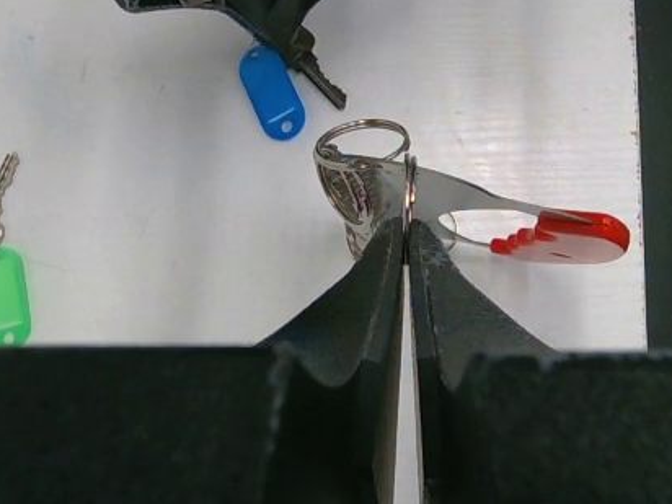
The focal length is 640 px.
Q: Is the green key at [2, 269]'s center x pixel coordinate greater than the blue-tagged key at [269, 87]'s?
A: no
Q: Does a push to the left in the image carry the blue-tagged key at [269, 87] toward or away from the green key at [2, 269]?
A: toward
